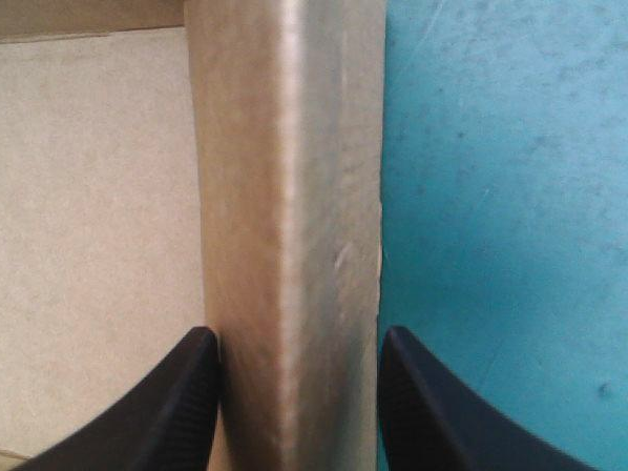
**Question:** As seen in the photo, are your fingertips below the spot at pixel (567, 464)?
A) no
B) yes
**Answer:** A

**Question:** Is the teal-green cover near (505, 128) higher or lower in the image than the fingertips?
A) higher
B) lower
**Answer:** A

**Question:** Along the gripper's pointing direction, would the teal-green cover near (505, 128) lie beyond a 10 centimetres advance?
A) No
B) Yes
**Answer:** A

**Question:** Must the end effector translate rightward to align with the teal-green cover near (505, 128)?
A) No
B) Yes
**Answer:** B

